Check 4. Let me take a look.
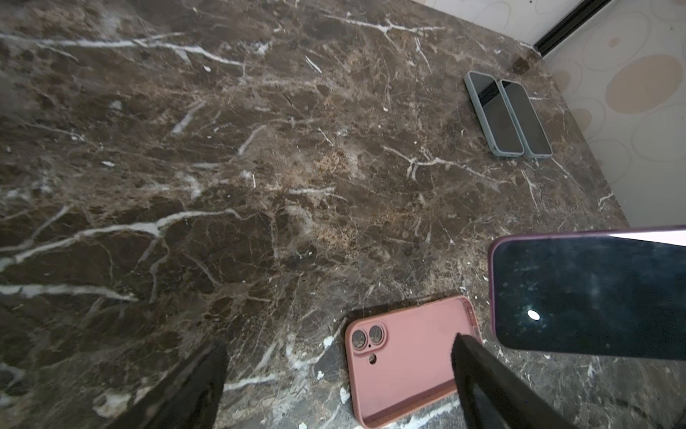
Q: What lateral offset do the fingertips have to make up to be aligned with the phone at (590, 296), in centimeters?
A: right 14.7
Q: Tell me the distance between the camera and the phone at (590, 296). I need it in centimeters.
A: 13.9
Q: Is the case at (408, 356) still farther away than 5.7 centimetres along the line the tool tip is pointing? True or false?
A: true
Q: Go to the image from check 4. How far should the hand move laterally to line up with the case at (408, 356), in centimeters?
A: right 6.5
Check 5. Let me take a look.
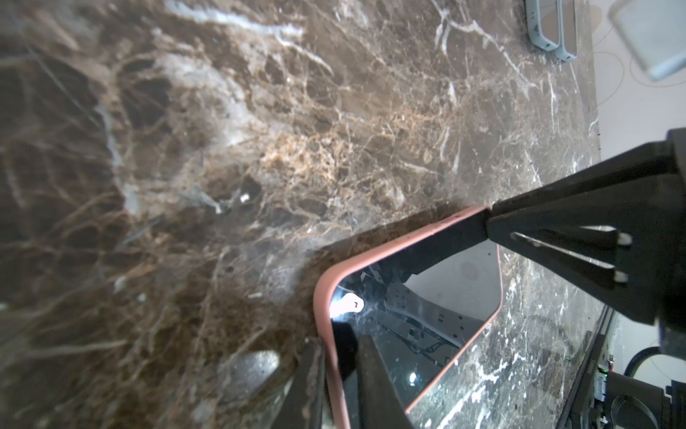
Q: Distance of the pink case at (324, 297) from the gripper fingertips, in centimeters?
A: 2.2
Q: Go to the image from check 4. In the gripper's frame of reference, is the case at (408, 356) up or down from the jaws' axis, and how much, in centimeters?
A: down 12.1
